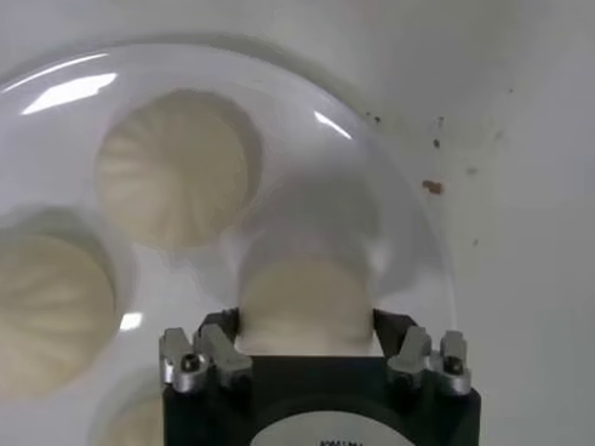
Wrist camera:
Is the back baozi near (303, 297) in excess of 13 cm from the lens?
yes
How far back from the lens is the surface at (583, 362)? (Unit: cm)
28.2
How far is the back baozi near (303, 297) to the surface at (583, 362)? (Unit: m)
0.215
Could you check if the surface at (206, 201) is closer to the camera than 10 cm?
no
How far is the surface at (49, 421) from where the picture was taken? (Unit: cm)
21.3
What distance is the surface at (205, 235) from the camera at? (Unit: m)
0.210
